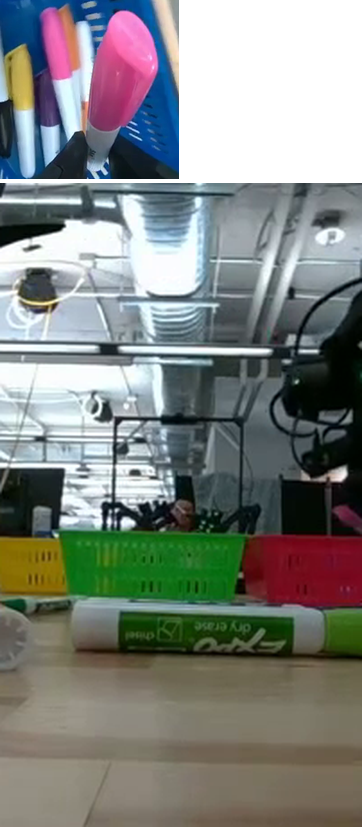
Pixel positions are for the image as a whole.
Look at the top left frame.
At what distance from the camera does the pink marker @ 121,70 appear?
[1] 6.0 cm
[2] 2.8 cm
1

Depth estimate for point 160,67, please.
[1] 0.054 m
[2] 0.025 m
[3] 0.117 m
3

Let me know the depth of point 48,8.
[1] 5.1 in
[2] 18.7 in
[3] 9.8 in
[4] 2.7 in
1

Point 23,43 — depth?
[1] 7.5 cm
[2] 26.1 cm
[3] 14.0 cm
3

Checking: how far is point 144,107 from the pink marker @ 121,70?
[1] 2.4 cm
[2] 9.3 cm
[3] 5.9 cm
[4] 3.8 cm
2

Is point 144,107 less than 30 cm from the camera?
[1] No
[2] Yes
2

